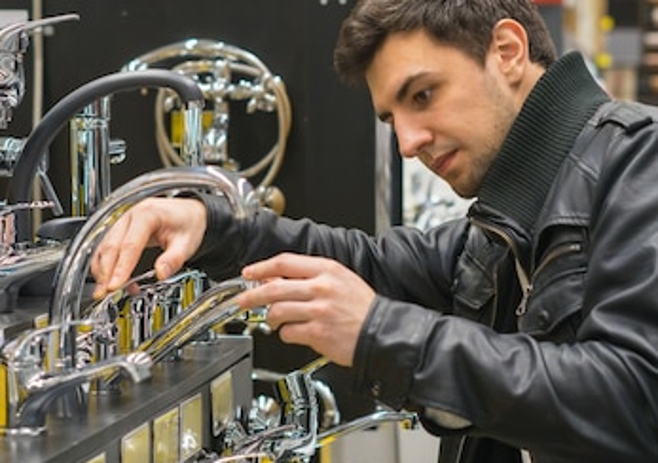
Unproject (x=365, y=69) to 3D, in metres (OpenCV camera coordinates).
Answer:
(0.04, -0.19, 1.89)

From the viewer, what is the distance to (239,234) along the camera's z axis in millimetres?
2137

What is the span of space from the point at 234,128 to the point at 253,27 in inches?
8.0

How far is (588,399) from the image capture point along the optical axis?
62.3 inches

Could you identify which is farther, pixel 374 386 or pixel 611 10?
pixel 611 10

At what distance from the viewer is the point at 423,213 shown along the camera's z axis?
3.85m

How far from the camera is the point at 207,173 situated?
1507 mm

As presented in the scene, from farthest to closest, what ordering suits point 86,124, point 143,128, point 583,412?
point 143,128, point 86,124, point 583,412

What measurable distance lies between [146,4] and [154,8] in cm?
2

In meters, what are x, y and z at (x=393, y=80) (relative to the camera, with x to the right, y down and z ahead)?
(0.07, -0.17, 1.84)

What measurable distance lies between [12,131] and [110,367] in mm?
1668

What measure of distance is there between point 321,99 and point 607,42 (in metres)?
14.4

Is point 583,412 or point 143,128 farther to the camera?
point 143,128

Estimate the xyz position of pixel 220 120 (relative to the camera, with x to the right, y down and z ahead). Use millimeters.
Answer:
(-192, -197, 2822)

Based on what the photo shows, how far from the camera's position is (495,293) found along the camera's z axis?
6.80ft

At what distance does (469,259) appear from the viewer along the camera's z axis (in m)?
2.22

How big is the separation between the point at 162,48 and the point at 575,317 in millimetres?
1473

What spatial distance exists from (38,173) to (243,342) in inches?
14.9

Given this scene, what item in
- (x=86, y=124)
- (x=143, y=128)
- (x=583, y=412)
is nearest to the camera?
(x=583, y=412)

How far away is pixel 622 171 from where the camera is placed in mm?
1713

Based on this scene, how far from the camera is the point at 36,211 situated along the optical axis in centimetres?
241

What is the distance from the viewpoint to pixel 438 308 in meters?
2.35

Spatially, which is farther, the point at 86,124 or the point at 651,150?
the point at 86,124
